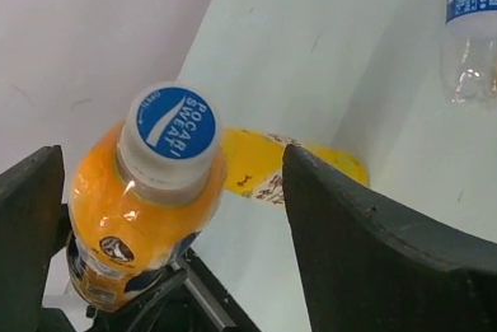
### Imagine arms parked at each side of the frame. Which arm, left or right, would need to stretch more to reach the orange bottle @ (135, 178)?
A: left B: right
B

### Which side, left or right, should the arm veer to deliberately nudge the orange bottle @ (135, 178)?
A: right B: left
B

